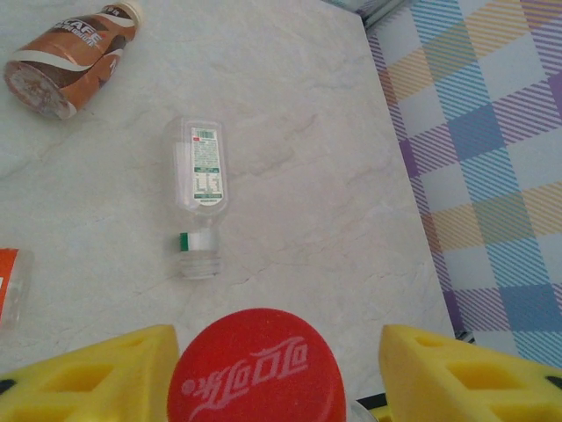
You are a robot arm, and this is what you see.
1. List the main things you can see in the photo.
Bottles, a marble-look surface, checked fabric, yellow gripper fingers
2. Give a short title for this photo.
Robot gripper above scattered bottles
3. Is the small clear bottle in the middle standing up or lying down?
It is lying down on its side.
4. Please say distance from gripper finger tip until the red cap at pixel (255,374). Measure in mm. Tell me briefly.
Estimated at 27 mm.
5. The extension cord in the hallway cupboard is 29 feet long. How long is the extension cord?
29 feet
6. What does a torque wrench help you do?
It helps you tighten a bolt or nut to a set amount of torque.
